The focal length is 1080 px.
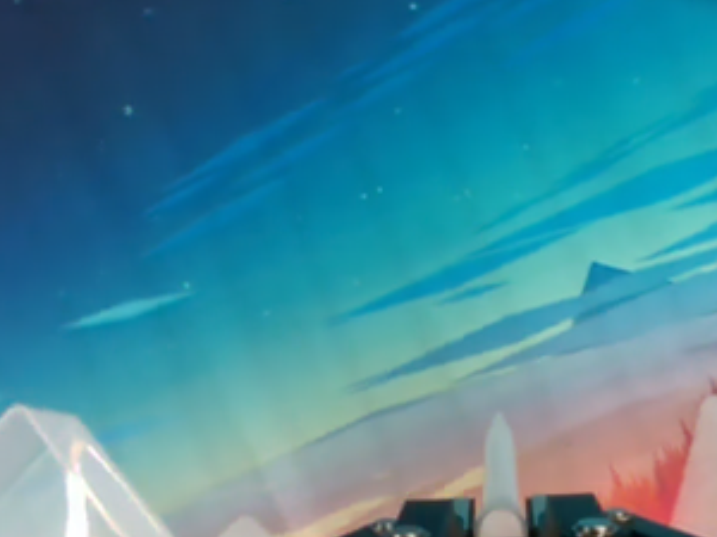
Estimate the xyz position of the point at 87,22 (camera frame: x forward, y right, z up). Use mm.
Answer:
(550, -131, 121)

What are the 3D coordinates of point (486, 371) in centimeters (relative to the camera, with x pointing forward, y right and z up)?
(53.2, 6.3, -5.1)

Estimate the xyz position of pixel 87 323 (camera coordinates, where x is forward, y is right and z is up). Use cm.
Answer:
(55.7, -13.1, -2.7)

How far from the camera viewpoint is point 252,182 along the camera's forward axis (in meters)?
0.543

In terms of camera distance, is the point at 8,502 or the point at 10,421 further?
the point at 8,502

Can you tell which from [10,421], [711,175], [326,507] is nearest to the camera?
[10,421]

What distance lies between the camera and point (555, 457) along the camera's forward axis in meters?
0.529

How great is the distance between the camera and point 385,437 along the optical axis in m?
0.540

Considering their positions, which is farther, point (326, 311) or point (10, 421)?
point (326, 311)

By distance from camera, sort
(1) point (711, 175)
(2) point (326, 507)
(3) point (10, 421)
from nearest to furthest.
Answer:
(3) point (10, 421)
(1) point (711, 175)
(2) point (326, 507)

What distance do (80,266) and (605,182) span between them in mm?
262

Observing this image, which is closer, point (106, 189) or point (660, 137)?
point (660, 137)

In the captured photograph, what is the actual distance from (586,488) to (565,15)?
23.4 cm

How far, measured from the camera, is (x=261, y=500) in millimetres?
549

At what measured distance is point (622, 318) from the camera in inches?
20.51

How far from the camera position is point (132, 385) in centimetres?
55.5

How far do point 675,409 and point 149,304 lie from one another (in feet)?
0.867

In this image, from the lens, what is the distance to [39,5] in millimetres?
552

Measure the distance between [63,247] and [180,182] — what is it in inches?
2.57

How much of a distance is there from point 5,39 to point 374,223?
0.200 m

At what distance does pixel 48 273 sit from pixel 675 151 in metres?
0.313

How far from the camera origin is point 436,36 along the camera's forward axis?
52.6 cm

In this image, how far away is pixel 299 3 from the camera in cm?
53.5
